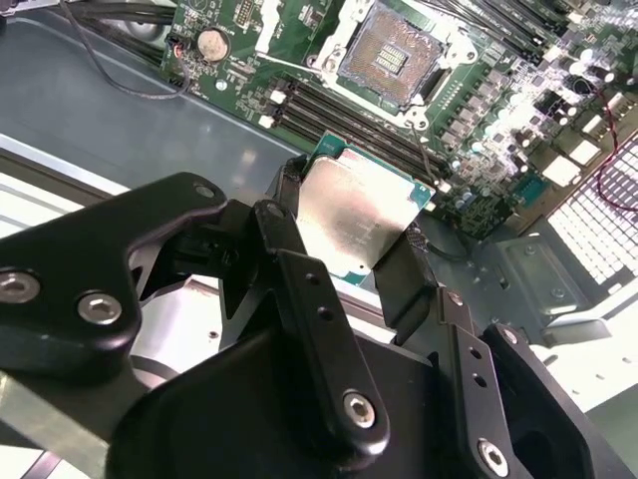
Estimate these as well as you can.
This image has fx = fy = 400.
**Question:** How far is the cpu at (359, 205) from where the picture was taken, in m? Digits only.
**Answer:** 0.150

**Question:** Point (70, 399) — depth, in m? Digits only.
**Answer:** 0.058

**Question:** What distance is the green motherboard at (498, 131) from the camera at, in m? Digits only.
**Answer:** 0.302

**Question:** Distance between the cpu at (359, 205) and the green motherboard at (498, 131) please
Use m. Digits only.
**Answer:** 0.208

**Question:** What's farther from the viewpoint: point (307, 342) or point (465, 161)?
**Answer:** point (465, 161)

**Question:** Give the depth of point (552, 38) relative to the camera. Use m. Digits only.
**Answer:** 0.254

